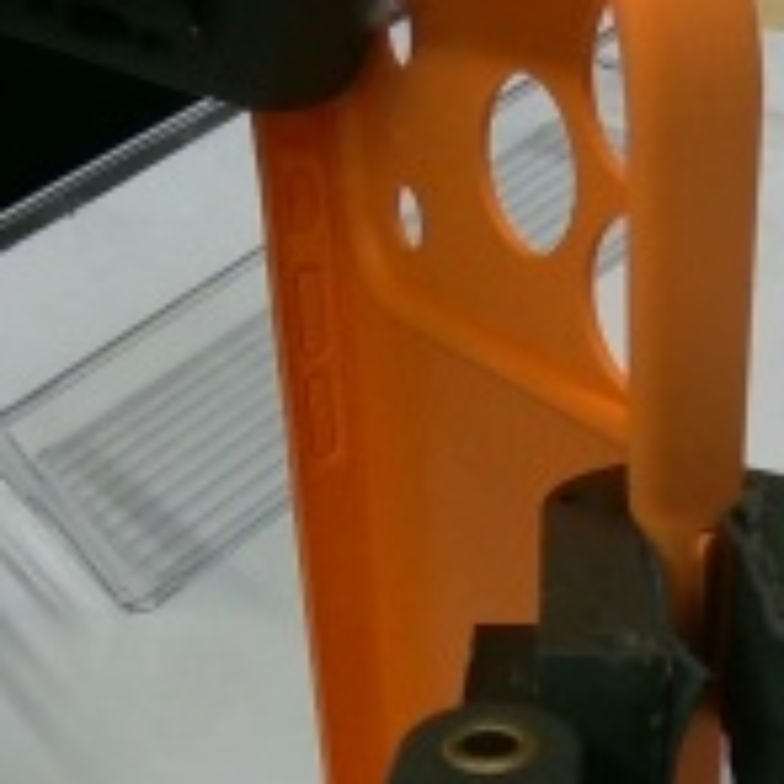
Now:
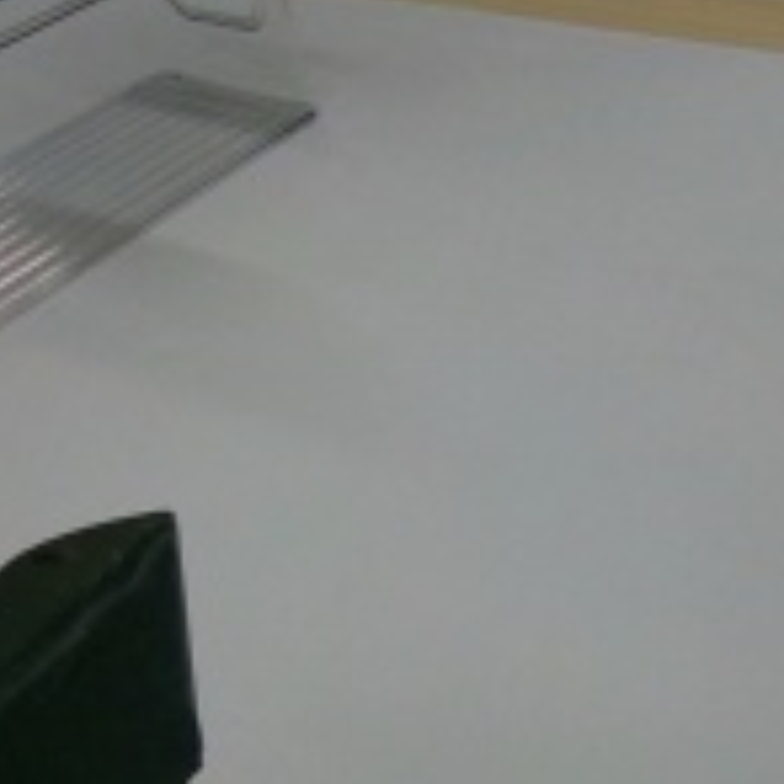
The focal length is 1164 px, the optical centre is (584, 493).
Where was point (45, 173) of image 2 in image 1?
hidden
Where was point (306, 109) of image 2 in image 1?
hidden
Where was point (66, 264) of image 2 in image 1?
hidden
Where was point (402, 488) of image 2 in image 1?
out of view
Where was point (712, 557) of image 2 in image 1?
out of view
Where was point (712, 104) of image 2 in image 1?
out of view
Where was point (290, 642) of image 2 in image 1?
out of view
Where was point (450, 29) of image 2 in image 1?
out of view
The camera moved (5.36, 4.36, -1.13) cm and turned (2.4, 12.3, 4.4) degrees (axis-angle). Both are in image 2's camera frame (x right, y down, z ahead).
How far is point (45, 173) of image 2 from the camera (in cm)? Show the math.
In image 1: hidden, so can't triangulate
Estimated depth ≈ 41.4 cm
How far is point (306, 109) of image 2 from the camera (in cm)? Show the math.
In image 1: hidden, so can't triangulate
Estimated depth ≈ 42.6 cm
